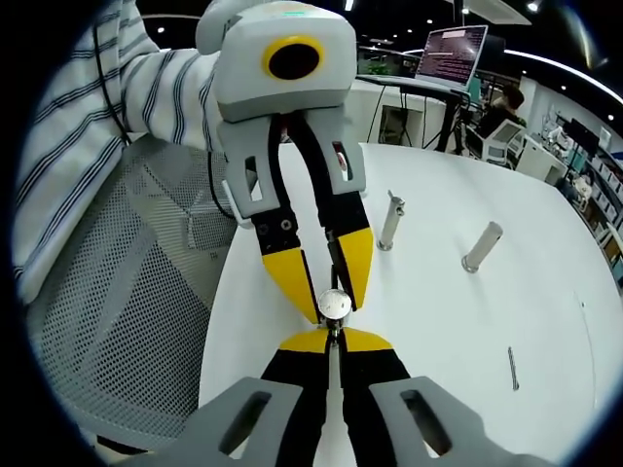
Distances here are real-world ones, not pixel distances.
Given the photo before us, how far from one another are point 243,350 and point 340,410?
0.09 m

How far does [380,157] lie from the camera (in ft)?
1.28

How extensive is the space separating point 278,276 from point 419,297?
0.14 metres

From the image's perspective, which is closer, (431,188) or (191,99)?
(191,99)

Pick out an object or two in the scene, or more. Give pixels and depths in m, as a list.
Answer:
- upright metal pin (333,305): 0.111 m

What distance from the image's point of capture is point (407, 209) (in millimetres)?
273

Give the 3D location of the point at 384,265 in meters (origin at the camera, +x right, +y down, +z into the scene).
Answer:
(0.063, 0.028, 0.209)

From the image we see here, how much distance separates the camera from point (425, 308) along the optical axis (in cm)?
17.2

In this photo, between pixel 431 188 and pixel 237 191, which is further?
pixel 431 188

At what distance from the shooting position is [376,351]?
82mm

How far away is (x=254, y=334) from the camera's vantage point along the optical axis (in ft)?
0.52

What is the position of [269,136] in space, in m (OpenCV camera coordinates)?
(-0.032, -0.058, 0.105)

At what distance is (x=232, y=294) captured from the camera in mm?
183

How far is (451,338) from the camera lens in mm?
149

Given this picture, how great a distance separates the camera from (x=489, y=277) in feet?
0.63

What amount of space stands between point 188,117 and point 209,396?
26.2 centimetres

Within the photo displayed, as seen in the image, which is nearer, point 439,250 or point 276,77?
point 276,77

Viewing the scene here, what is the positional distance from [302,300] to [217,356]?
0.366 ft
